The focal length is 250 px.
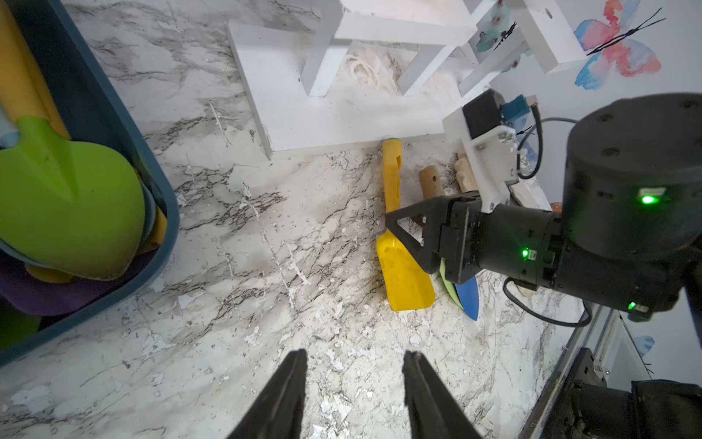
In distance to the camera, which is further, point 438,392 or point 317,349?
point 317,349

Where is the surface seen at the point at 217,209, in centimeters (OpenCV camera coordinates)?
(-12.6, -1.3, 22.7)

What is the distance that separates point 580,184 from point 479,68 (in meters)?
0.42

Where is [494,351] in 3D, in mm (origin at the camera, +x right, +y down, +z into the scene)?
(197, 169, 347)

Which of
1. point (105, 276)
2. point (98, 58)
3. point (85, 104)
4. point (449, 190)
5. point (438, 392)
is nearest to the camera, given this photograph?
point (438, 392)

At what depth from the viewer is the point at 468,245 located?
194mm

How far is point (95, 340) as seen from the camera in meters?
0.17

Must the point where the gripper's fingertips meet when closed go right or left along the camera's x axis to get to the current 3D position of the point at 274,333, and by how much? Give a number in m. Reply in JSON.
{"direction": "left", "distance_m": 0.072}

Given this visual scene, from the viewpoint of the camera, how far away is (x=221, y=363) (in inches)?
7.75

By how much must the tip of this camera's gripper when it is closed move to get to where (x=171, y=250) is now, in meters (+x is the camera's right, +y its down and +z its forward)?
(-0.111, -0.036, 0.054)

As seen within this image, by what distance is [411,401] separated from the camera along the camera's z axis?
8.3cm

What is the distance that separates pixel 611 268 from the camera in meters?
0.14

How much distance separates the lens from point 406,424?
0.26 metres

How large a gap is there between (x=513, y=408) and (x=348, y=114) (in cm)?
43.2

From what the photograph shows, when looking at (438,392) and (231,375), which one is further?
(231,375)

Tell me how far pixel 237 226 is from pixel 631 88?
731 mm

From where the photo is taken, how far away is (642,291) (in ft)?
0.43

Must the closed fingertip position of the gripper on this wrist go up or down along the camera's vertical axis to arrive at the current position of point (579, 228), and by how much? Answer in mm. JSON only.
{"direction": "up", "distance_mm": 48}

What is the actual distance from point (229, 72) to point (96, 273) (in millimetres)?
222

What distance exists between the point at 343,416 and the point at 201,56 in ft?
1.21

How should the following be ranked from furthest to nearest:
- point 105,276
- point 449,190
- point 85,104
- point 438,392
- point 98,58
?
point 449,190 → point 98,58 → point 85,104 → point 105,276 → point 438,392

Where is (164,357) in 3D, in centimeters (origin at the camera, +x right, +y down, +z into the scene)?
(-14.0, 9.3, 18.2)

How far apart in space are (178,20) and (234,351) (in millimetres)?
318

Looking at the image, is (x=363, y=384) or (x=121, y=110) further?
(x=363, y=384)

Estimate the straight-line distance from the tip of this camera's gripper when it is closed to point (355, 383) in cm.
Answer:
17.7

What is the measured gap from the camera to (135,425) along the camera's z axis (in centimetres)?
16.5

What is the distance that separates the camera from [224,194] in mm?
233
